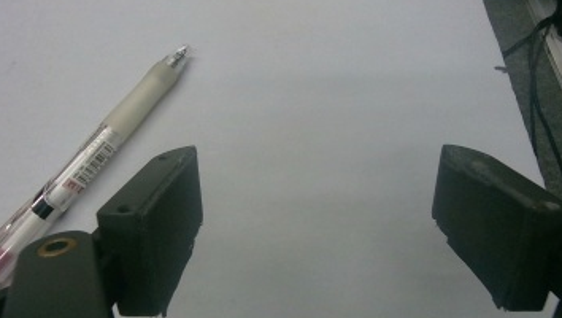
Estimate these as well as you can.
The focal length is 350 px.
Give me the depth of the pen at <76, 175>. Measure in mm. Reply in plain English. -> Approximately 141mm.
Give me the depth of the spot at pixel <194, 0>. Measure in mm. Reply in plain English. -> Approximately 201mm.
Give me the depth of the spot at pixel <453, 221>. Measure in mm. Reply in plain English. -> Approximately 86mm.
Give me the depth of the spot at pixel <318, 11>. Measure in mm. Reply in plain English. -> Approximately 185mm.
Give me the depth of the spot at pixel <326, 266>. Measure in mm. Reply in plain English. -> Approximately 121mm.
Give me the depth of the spot at pixel <40, 21>. Measure in mm. Reply in plain English. -> Approximately 206mm.
